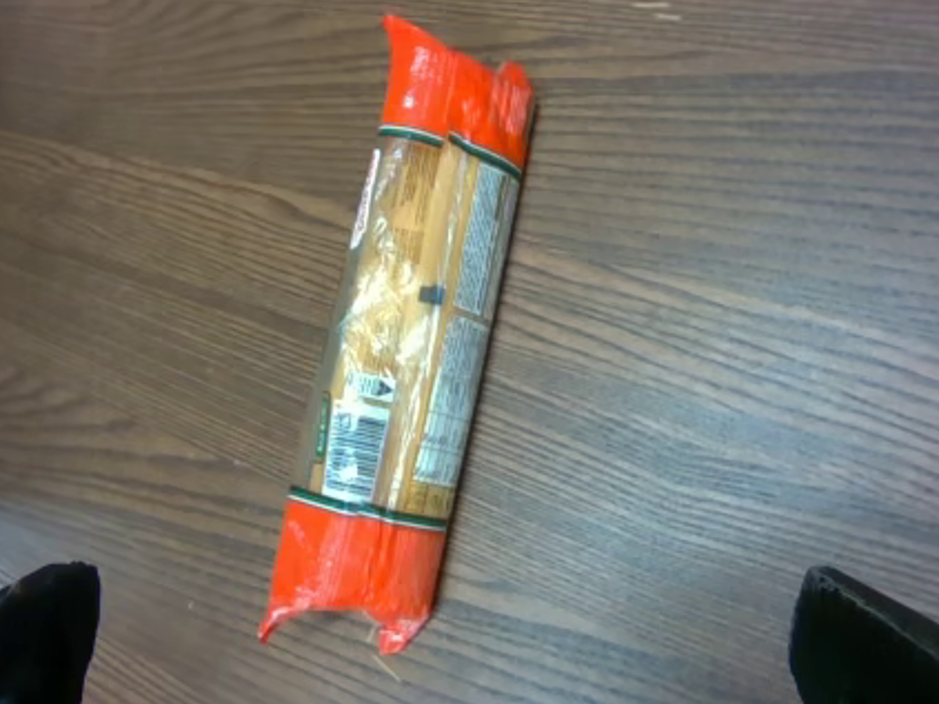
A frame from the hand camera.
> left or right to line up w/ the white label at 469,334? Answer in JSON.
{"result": "right"}
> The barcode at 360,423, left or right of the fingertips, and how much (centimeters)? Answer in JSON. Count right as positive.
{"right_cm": -3.7}
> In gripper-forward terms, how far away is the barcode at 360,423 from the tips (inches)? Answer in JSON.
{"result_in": 8.4}
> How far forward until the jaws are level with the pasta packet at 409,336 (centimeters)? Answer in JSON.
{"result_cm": 23.8}
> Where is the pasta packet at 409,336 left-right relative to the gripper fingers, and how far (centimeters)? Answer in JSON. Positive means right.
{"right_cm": -1.6}
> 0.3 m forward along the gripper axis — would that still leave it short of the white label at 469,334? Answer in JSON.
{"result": false}
